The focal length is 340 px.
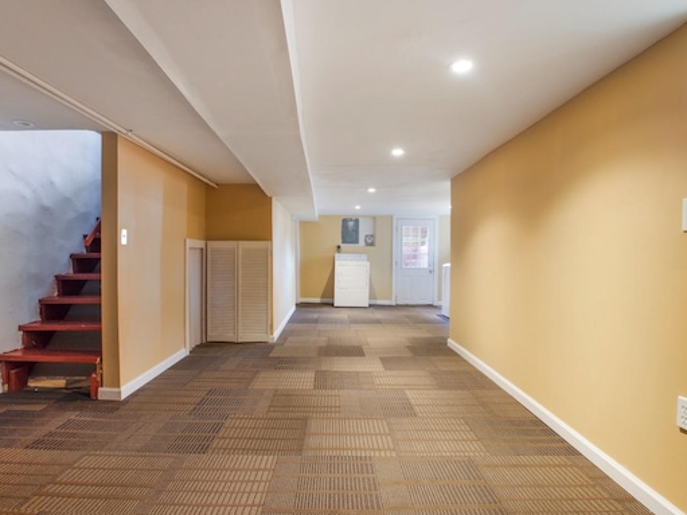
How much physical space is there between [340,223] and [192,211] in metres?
4.73

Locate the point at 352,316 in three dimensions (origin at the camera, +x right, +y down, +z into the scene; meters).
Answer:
(0.17, 1.19, 6.81)

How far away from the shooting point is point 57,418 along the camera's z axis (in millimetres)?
2418

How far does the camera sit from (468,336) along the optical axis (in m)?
3.96

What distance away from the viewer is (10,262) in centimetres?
291

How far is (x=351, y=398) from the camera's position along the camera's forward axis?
2841 millimetres

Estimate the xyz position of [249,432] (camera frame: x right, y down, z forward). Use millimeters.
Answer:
(-646, 1194, 2283)

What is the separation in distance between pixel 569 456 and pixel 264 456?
1824mm

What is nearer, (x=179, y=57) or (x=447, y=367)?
(x=179, y=57)

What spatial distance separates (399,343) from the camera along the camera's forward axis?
4728 mm

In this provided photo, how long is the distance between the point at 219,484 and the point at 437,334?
13.7ft

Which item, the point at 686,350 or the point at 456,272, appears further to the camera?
the point at 456,272

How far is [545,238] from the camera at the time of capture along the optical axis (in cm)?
256

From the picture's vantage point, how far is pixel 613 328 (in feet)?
6.30

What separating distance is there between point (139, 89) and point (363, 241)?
6824 mm

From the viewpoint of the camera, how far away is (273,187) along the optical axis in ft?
13.7

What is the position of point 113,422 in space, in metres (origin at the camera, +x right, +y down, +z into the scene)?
(-1.66, 1.19, 2.37)

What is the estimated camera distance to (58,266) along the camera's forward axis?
348 centimetres

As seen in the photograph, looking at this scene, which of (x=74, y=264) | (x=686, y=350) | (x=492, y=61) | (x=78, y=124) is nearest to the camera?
(x=686, y=350)

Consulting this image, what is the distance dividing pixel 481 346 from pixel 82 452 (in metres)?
3.43

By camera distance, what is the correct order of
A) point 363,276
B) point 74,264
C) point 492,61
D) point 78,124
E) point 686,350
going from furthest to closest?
point 363,276, point 74,264, point 78,124, point 492,61, point 686,350

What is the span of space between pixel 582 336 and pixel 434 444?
1.13 meters

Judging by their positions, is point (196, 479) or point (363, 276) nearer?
point (196, 479)
